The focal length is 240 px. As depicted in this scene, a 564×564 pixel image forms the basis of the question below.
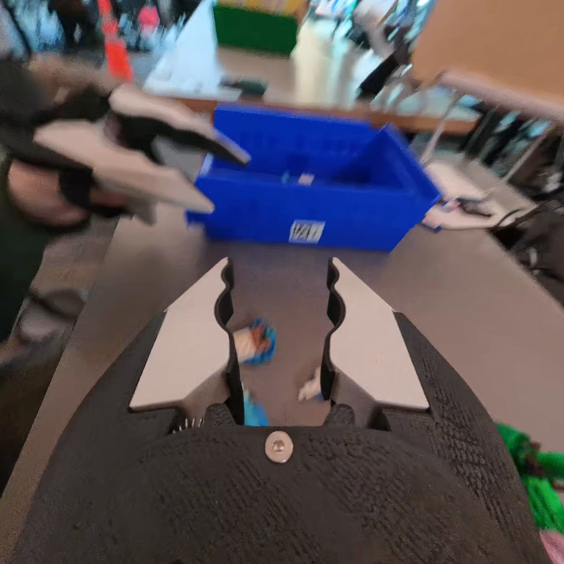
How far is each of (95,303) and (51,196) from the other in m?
0.11

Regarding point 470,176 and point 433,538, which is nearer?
point 433,538

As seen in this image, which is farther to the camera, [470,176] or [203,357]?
[470,176]

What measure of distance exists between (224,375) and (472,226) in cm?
50.2

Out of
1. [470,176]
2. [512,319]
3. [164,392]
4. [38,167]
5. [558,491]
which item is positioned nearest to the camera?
[164,392]

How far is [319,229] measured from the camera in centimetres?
30.9

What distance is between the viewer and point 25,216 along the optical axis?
19.0 cm

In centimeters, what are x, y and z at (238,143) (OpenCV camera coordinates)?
(-7.4, -23.4, 40.3)

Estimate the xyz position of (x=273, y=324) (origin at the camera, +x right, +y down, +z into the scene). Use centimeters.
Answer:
(-0.9, 4.6, 25.6)

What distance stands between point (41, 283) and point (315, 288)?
1.29 metres

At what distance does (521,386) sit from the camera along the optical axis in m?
0.24

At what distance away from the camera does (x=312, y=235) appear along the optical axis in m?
0.32

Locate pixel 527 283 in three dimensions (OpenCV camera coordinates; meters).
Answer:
(0.349, 0.001, 0.341)

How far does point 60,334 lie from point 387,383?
1.353ft

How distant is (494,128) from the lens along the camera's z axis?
565mm

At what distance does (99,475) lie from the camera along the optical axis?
0.162 ft

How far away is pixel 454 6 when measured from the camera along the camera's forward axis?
0.36 meters

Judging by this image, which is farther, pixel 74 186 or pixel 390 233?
pixel 390 233

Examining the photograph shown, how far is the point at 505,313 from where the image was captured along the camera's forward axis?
302 mm

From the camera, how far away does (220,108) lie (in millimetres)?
365

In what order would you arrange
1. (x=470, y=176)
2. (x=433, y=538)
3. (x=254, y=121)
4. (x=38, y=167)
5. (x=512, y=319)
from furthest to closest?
1. (x=470, y=176)
2. (x=254, y=121)
3. (x=512, y=319)
4. (x=38, y=167)
5. (x=433, y=538)

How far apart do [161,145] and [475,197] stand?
0.61 meters

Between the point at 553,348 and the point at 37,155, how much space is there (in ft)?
1.60
